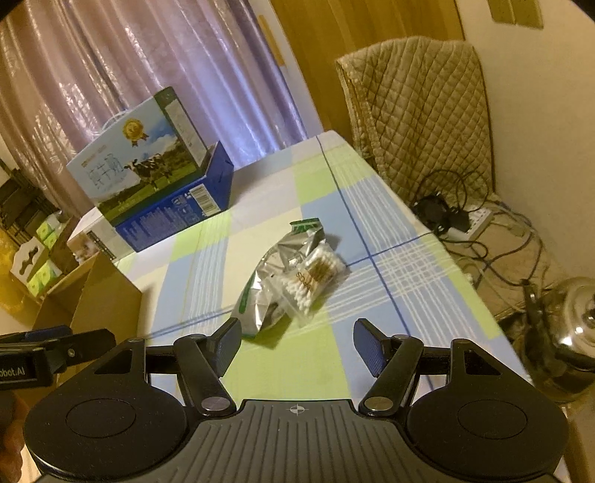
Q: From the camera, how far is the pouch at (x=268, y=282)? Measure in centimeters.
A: Estimated at 34.5cm.
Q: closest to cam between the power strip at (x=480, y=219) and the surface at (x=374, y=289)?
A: I'd say the surface at (x=374, y=289).
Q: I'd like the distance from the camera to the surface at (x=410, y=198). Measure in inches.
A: 29.7in.
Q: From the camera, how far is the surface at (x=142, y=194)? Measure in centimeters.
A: Estimated at 53.0cm.
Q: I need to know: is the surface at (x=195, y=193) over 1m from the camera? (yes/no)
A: no
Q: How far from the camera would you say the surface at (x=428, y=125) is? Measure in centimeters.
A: I'd estimate 62.6cm.
